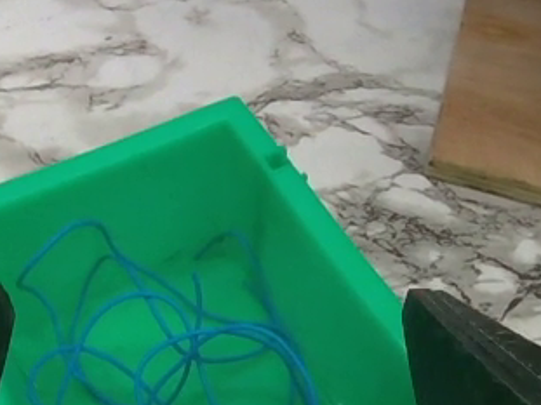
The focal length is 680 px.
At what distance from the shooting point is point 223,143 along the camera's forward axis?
0.25 meters

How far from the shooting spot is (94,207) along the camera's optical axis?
23.9 centimetres

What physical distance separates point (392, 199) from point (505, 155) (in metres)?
0.06

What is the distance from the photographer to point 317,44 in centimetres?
39.3

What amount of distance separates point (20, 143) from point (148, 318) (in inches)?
4.83

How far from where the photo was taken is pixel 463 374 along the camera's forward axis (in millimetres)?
115

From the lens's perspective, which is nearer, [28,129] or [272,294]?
[272,294]

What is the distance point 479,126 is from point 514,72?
47mm

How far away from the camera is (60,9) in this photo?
40.3cm

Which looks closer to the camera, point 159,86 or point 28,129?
point 28,129

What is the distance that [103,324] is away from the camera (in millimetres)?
272

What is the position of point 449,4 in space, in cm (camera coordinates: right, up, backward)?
(10.8, 12.0, -42.2)

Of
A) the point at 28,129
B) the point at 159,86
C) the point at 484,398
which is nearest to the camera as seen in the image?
the point at 484,398

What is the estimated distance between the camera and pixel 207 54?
38.3 cm

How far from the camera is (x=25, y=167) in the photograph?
32.5 cm

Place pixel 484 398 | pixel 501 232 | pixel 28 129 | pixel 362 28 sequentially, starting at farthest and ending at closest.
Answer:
pixel 362 28, pixel 28 129, pixel 501 232, pixel 484 398

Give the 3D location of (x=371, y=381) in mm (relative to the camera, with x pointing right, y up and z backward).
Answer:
(32, -57, -215)

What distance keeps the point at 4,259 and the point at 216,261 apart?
9.6 centimetres

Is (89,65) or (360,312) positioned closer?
(360,312)

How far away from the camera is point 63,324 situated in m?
0.26

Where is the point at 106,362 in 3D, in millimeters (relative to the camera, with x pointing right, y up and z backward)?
(-64, -63, -262)

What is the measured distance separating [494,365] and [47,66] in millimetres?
326
